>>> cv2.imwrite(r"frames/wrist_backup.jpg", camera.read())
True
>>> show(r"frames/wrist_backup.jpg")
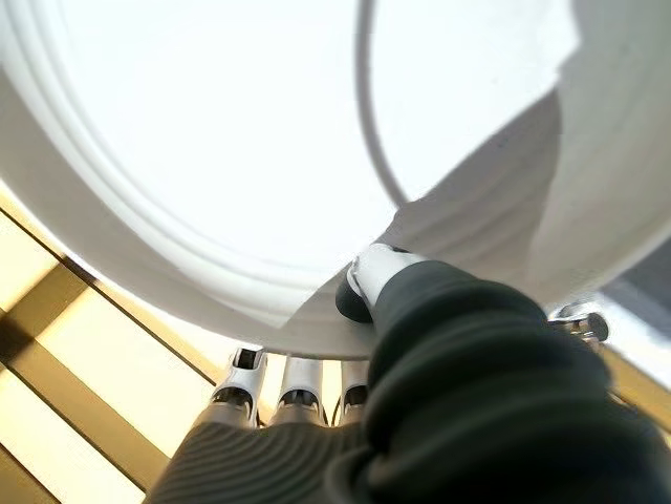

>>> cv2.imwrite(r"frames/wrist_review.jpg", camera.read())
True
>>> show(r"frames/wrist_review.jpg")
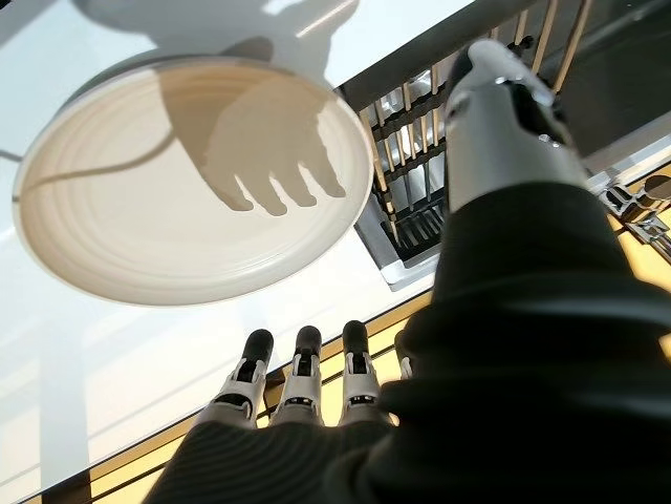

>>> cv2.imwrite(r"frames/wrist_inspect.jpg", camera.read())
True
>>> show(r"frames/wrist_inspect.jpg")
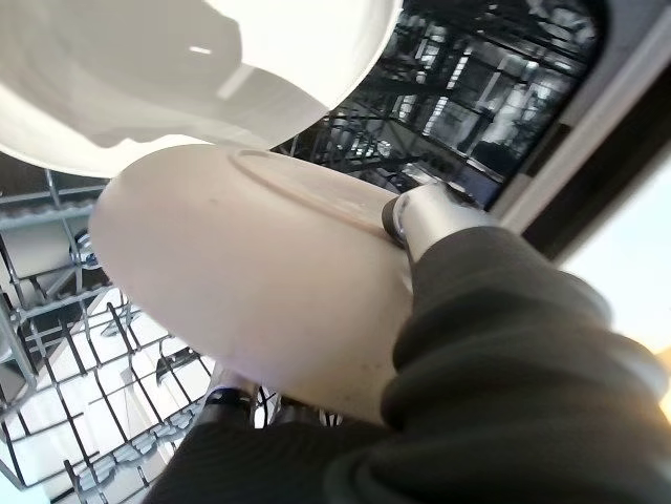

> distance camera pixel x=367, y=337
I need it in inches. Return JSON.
{"estimate_in": 3.4}
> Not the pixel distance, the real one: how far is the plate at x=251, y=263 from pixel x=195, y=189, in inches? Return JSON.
{"estimate_in": 1.3}
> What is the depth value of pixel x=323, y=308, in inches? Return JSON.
{"estimate_in": 3.5}
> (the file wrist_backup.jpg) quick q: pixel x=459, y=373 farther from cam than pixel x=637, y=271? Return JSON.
{"estimate": false}
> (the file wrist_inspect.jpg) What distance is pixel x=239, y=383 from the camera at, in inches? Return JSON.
{"estimate_in": 3.9}
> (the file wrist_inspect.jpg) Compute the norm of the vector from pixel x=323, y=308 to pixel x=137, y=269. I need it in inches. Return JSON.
{"estimate_in": 2.3}
